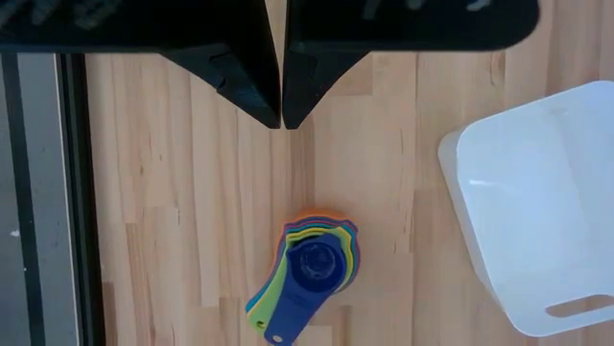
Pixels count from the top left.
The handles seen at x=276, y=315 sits 0.30 meters from the camera.
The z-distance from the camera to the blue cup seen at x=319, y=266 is 0.30 meters.
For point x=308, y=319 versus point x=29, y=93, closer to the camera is point x=308, y=319.
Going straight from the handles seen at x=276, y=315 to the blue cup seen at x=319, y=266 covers 0.06 meters.
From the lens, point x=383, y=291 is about 0.36 meters away.
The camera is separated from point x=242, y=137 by 0.36 meters.
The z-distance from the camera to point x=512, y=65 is 0.32 meters.
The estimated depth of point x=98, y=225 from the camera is 0.39 meters.
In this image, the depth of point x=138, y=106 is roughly 0.37 meters.
